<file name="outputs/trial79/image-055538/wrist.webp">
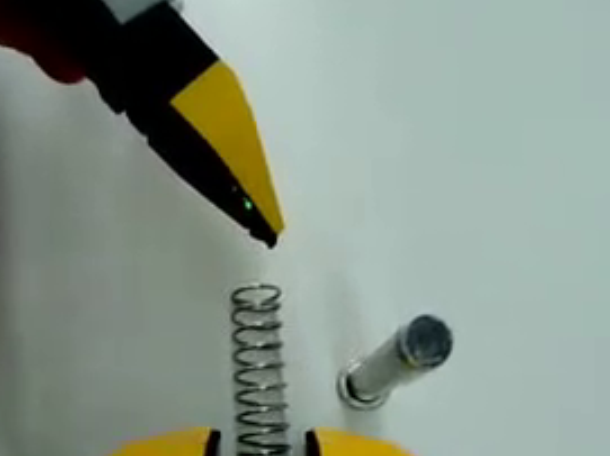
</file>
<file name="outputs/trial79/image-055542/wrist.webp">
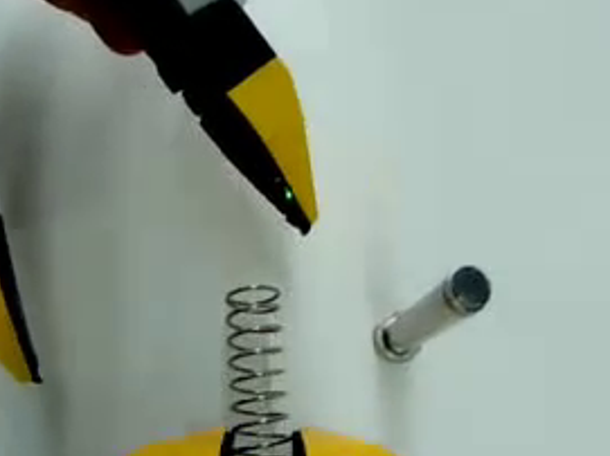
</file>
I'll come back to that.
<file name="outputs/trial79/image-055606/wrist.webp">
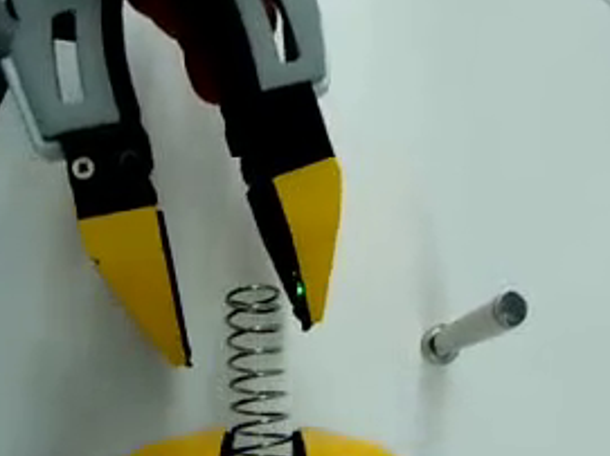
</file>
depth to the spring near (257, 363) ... 17.7 cm
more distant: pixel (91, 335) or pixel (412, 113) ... Pixel (412, 113)
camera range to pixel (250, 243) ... 19.7 cm
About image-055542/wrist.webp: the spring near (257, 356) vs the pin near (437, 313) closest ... The pin
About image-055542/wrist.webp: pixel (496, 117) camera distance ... 20.6 cm
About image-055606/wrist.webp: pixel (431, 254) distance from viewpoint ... 20.6 cm
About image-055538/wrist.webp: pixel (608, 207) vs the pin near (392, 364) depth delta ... 8.4 cm
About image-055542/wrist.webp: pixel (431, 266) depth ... 17.2 cm
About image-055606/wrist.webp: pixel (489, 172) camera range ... 23.0 cm
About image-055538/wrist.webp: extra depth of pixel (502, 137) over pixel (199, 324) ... 5.1 cm
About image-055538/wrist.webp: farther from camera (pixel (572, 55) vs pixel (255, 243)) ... Pixel (572, 55)
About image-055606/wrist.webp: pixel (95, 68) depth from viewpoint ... 10.8 cm
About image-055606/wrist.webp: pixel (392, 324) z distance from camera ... 19.1 cm
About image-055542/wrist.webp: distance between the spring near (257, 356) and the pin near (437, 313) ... 6.6 cm
